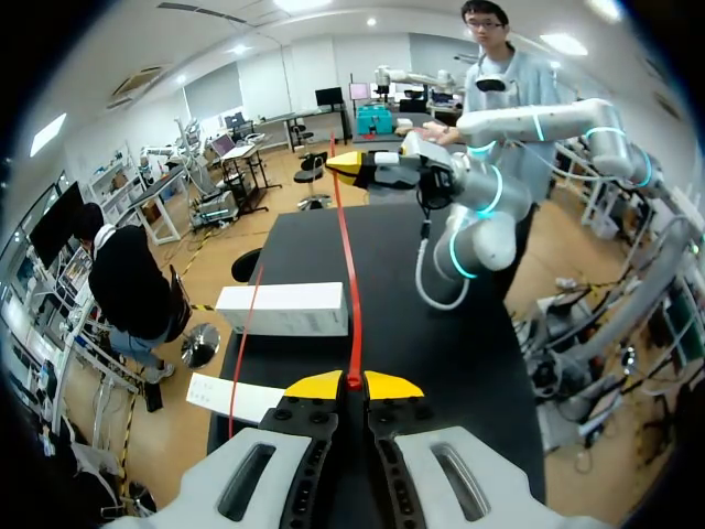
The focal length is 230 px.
how far apart the point at (310, 117) and the point at (483, 328)
(Unit: metres) No need to be exact. Use a full sentence.
Taking depth into account, the point at (310, 117) and the point at (483, 328) are 4.8 m apart.

how far apart the point at (372, 302) and the point at (220, 347)
(Unit: metres) No need to be exact. Use a full sentence.
Taking depth into account, the point at (372, 302) and the point at (220, 347) are 1.3 m apart.

how far apart the point at (295, 155) and the point at (199, 131)
(Unit: metres) No need to be exact. Use a full sentence.
Taking depth into account, the point at (295, 155) and the point at (199, 131) are 2.0 m apart.

In this image, which is closer: the point at (483, 328) or the point at (310, 117)? Use a full sentence.
The point at (483, 328) and the point at (310, 117) differ in depth, and the closer of them is the point at (483, 328).

Which sits closer to the camera, the point at (424, 166) or the point at (220, 347), in this frame? Use a full sentence.
Weighing the point at (424, 166) against the point at (220, 347) for camera distance, the nearer is the point at (424, 166).

